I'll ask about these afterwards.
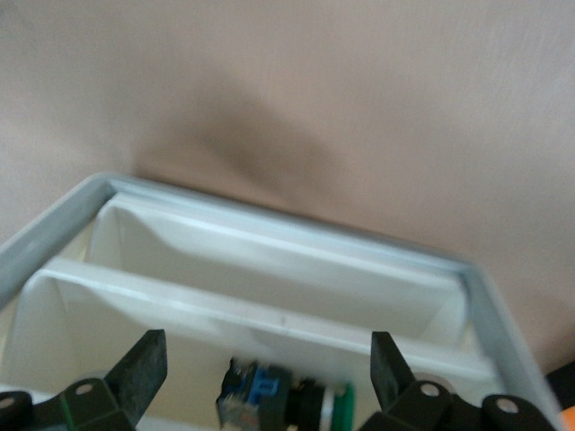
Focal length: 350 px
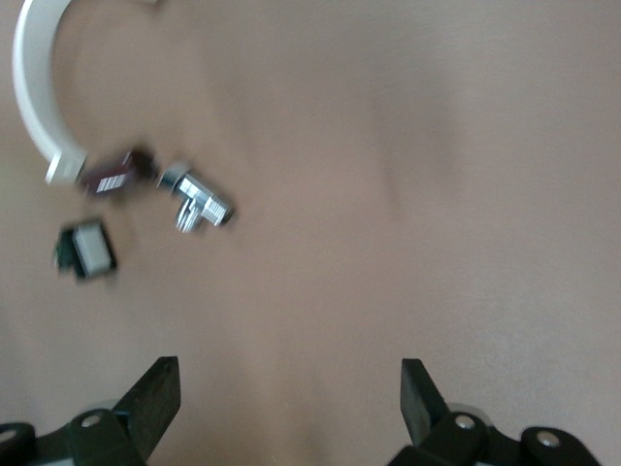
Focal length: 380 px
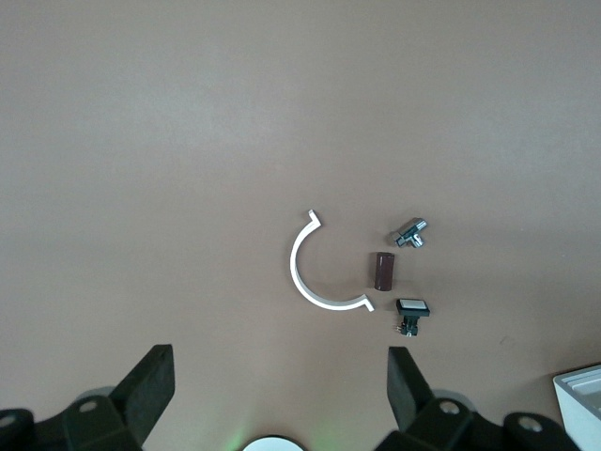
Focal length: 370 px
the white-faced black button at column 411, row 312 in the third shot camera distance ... 61.0 centimetres
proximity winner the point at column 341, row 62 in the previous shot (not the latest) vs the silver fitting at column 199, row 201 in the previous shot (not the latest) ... the point at column 341, row 62 in the previous shot (not the latest)
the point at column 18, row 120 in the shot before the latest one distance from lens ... 35.4 centimetres
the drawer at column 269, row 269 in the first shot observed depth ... 25.2 centimetres
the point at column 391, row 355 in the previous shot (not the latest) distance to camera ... 27.5 centimetres
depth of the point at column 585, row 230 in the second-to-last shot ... 21.7 centimetres
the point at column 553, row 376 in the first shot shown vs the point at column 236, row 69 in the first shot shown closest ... the point at column 236, row 69 in the first shot shown
